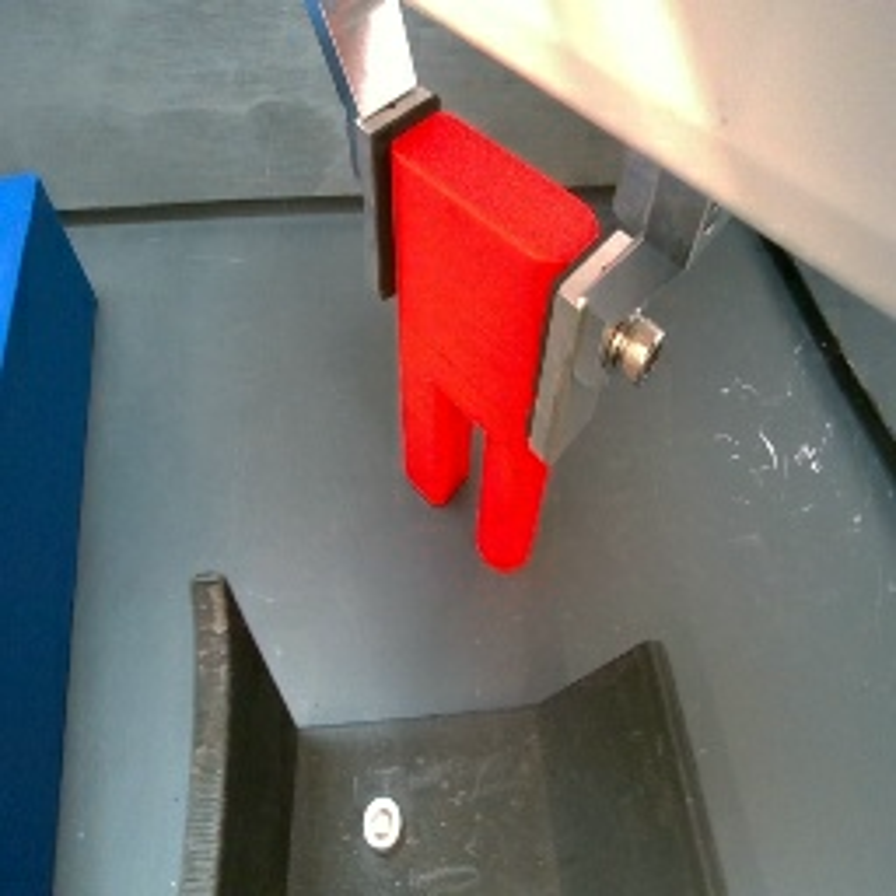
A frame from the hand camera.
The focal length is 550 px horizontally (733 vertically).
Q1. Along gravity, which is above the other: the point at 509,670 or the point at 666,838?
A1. point at 666,838

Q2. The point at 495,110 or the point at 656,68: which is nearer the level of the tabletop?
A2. point at 495,110

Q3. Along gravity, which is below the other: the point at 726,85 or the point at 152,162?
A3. point at 152,162

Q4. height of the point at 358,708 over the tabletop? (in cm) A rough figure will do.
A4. 0

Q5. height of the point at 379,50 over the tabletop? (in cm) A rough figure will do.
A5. 11

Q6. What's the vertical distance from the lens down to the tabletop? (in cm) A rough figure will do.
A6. 17

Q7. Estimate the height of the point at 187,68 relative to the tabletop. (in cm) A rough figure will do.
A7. 5

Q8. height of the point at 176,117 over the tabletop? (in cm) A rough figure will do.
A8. 3

